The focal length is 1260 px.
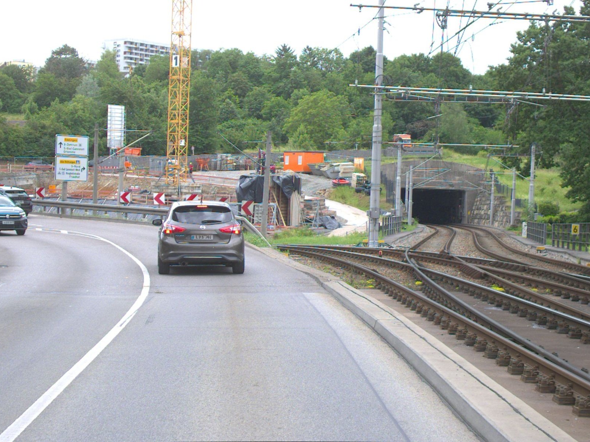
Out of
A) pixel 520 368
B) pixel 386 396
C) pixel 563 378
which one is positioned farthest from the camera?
pixel 520 368

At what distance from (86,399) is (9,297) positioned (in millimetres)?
10015

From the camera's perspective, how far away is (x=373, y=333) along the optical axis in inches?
585

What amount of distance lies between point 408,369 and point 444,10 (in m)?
24.9

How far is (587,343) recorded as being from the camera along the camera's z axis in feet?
50.0

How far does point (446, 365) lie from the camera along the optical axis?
10947 millimetres

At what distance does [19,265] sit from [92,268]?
7.37ft

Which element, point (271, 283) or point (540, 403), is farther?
point (271, 283)

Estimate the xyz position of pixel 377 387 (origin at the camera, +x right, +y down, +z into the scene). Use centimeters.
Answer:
(69, 137, 1049)

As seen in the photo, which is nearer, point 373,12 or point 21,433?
point 21,433

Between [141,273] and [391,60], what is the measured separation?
107 ft

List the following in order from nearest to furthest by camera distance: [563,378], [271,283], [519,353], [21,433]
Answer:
[21,433] < [563,378] < [519,353] < [271,283]

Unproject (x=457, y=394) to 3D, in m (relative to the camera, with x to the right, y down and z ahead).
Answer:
(1.24, 1.32, 9.66)

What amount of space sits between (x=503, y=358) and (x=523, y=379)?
1277mm

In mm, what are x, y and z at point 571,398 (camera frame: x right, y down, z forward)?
(2187, 1392, 10033)

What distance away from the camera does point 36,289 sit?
69.9 feet

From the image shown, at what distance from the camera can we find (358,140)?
5666 centimetres

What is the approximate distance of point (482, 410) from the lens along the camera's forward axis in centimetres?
877

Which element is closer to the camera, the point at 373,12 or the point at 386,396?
the point at 386,396

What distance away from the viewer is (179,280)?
2374cm

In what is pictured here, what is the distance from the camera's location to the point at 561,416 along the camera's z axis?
9.68 m

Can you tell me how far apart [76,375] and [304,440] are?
3.40 metres

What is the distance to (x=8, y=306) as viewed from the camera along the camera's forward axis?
1772 centimetres
